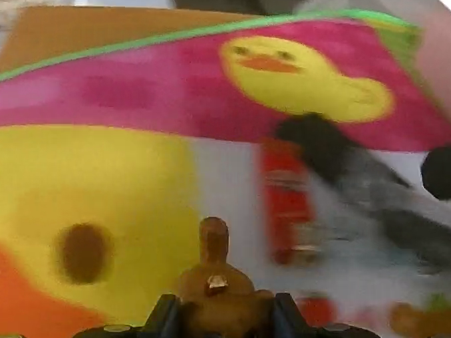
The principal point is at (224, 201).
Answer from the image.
> Relative to the camera, what is the 3D location of the small brown toy animal? Give three values in centimeters along the axes x right, y down, z forward.
(0.0, 3.4, 13.1)
> camera frame is x right, y down, z forward. where is the red lighter, in centimeters?
(3.1, 0.7, 24.4)
